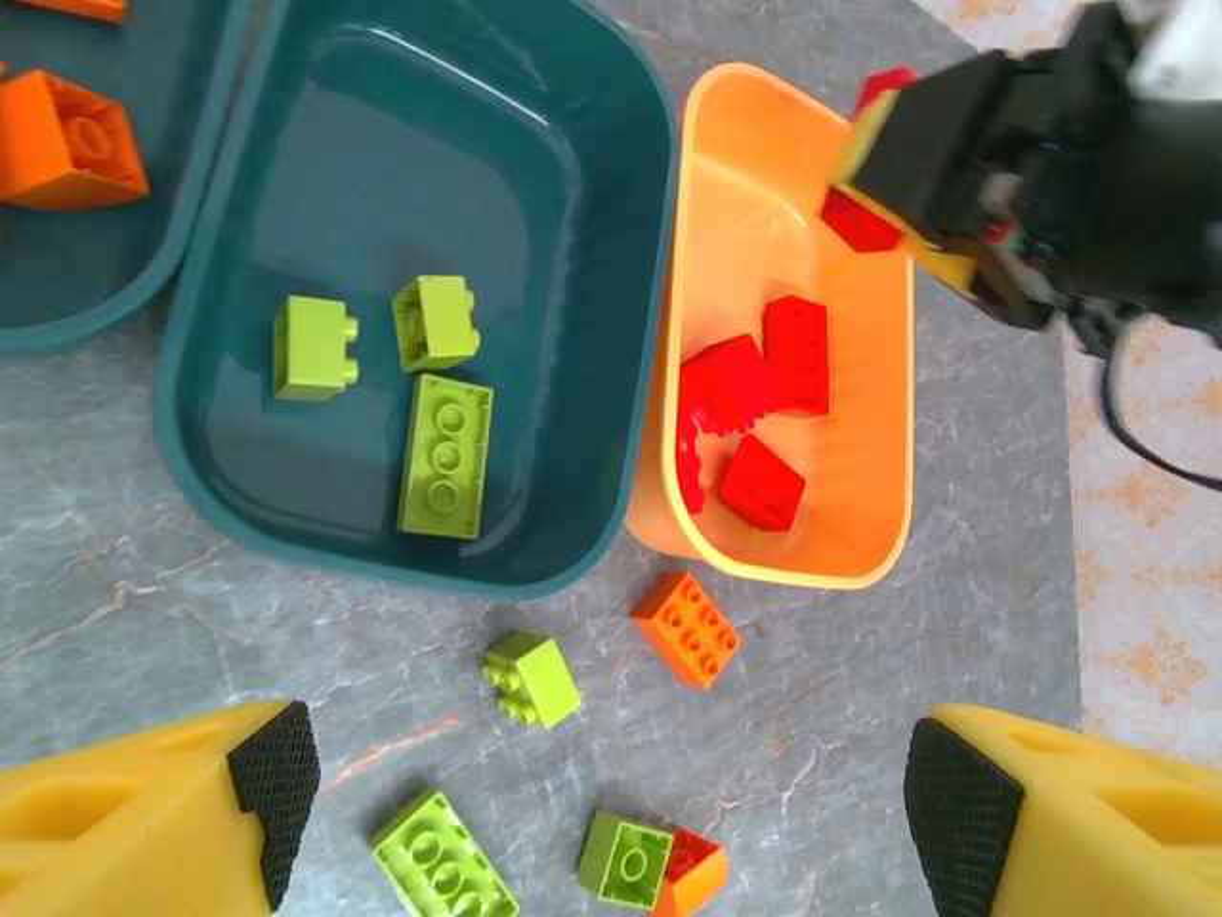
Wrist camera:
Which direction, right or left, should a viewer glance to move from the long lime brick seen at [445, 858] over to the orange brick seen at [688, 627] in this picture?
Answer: right
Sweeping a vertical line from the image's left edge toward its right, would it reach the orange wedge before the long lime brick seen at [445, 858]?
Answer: no
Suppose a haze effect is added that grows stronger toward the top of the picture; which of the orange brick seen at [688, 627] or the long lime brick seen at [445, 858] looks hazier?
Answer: the orange brick
